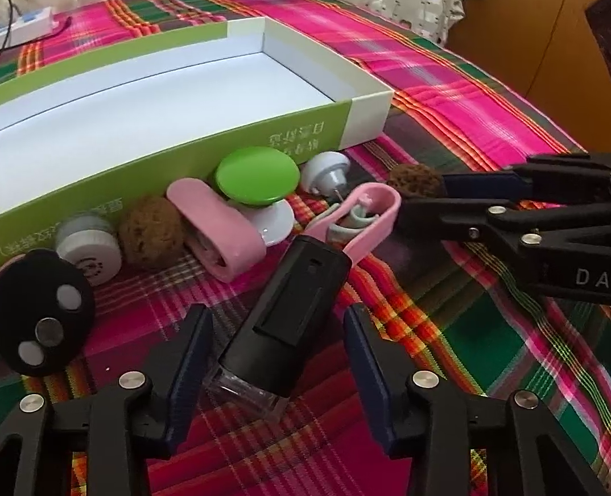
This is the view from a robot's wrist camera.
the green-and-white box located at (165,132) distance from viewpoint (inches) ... 7.3
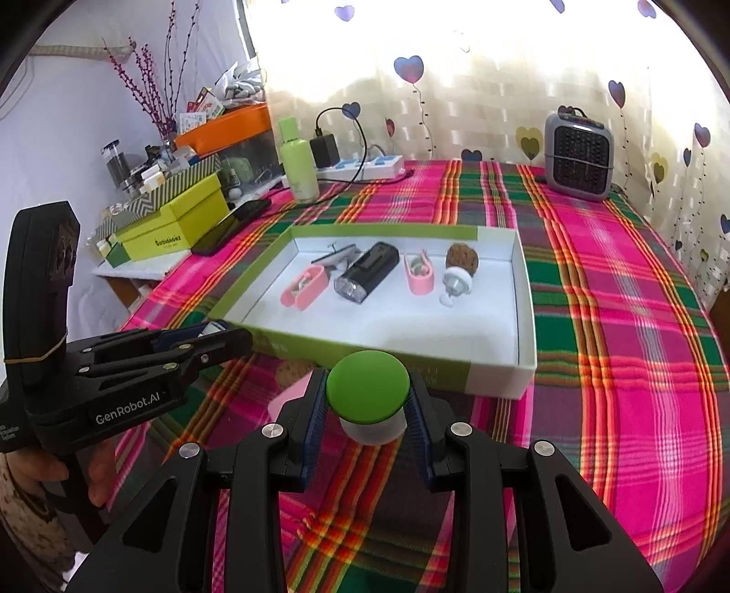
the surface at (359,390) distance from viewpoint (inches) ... 4.1
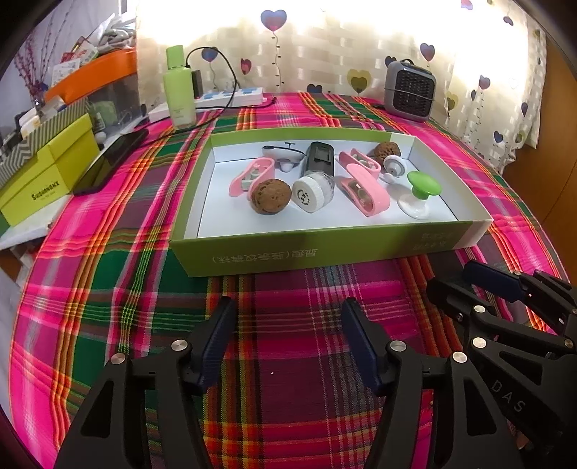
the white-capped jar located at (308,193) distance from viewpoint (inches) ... 6.1
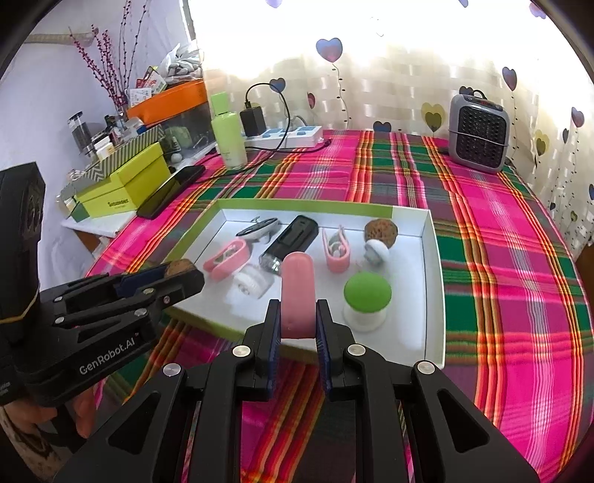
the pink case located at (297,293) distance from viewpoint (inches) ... 4.5
